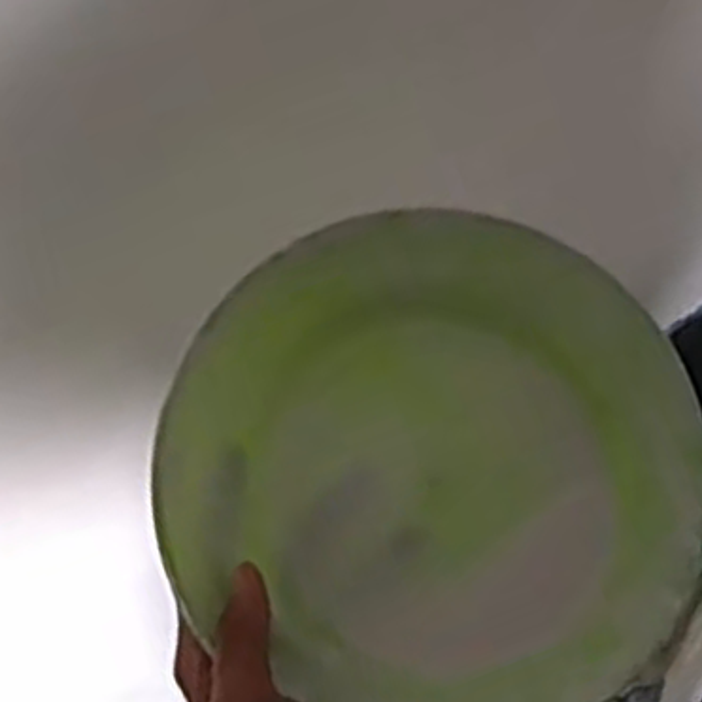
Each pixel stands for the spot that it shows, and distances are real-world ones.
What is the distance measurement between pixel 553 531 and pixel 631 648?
0.192ft

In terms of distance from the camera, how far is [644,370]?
48.3 centimetres

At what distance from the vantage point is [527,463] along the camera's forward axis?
0.495 m

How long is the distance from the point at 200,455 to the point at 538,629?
0.504 ft

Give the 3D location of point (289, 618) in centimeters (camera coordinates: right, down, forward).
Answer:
(-2.4, 10.8, 47.5)

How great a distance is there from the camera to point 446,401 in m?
0.499

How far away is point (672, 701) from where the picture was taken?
1106 millimetres

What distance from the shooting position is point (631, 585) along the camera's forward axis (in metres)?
0.472

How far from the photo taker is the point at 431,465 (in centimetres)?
49.9

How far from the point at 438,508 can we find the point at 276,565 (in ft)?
0.235

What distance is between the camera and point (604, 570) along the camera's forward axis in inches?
18.82

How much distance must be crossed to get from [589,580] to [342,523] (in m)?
0.105

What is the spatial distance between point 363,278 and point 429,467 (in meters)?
0.084

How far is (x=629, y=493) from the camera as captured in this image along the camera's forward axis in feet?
1.582

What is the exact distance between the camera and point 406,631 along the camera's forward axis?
48.0 cm

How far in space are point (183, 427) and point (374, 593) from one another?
0.103 m

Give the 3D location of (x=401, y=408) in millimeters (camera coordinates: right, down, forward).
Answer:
(22, 25, 498)

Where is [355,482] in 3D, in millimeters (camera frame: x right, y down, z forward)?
(3, 55, 495)
